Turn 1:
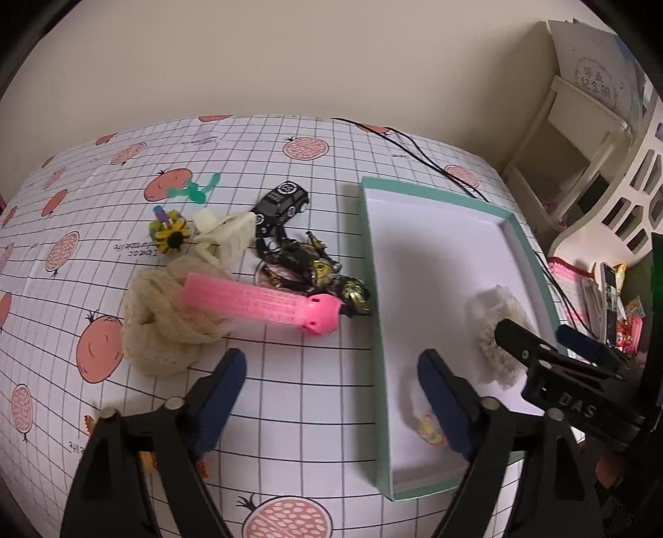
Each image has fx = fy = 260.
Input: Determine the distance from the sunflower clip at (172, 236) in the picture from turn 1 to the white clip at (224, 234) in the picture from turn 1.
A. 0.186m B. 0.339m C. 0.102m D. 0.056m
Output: D
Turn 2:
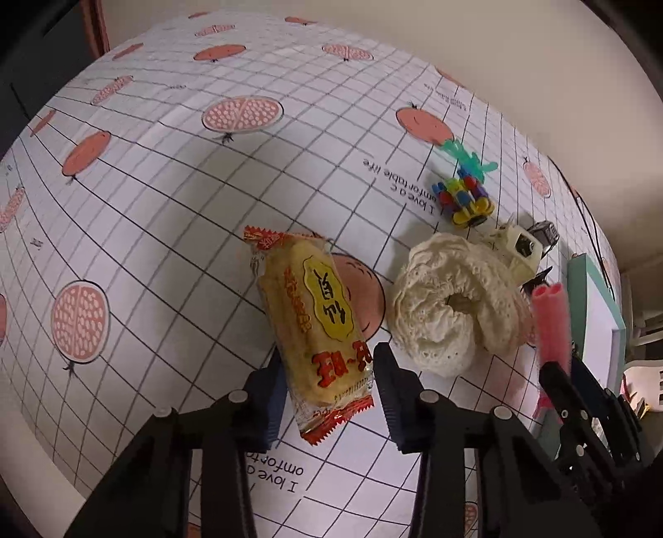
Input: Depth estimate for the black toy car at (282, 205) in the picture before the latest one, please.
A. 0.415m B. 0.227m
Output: B
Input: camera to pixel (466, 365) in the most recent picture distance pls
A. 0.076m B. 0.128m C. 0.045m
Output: B
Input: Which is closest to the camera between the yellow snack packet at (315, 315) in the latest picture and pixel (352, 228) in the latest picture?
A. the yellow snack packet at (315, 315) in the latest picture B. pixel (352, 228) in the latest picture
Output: A
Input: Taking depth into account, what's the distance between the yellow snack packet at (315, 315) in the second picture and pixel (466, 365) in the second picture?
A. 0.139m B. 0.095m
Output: B
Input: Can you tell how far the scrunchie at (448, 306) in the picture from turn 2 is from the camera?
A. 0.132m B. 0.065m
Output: A
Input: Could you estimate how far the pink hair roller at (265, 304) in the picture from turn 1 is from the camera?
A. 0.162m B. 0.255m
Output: A
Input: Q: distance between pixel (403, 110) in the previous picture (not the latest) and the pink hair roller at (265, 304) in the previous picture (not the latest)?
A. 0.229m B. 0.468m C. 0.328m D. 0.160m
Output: B
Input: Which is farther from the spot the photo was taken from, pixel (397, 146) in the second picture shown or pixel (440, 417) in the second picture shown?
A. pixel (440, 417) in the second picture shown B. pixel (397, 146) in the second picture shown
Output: B
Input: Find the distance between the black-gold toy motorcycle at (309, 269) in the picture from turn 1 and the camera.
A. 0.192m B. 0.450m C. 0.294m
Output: A
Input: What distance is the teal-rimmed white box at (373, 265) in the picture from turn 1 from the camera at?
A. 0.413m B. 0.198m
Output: B
